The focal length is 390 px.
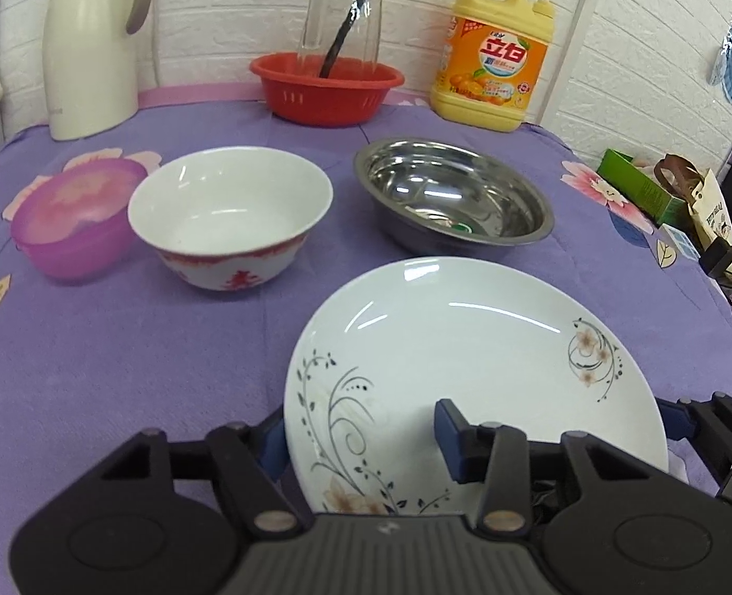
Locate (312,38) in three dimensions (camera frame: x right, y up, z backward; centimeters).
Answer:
(-6.5, 29.0, -36.5)

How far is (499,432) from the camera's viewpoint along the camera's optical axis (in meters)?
0.099

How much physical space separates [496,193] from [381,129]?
0.672 ft

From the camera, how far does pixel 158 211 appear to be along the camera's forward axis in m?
0.200

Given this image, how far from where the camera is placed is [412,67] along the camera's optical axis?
53.9 centimetres

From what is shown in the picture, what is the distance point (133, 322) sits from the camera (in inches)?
7.41

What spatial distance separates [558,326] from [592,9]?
0.674m

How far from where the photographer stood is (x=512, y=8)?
39.5 cm

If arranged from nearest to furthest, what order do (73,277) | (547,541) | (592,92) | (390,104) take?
(547,541) → (73,277) → (390,104) → (592,92)

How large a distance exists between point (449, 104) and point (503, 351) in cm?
42.9

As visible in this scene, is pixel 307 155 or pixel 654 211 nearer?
pixel 307 155

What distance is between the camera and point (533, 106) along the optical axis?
0.624 m

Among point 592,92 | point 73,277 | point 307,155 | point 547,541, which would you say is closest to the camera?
point 547,541

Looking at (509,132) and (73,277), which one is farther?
(509,132)

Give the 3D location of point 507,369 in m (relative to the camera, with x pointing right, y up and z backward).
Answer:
(0.072, -0.037, -0.188)

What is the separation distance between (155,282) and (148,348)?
0.160 ft

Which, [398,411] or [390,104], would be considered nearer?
[398,411]

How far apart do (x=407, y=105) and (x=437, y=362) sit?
1.543 feet

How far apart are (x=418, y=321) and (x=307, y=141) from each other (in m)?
0.270

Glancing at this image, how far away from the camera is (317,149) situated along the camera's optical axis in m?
0.367

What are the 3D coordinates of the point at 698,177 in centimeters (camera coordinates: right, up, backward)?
(74.5, 28.5, -61.3)

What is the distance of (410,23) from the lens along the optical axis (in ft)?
1.588

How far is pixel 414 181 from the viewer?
11.44 inches
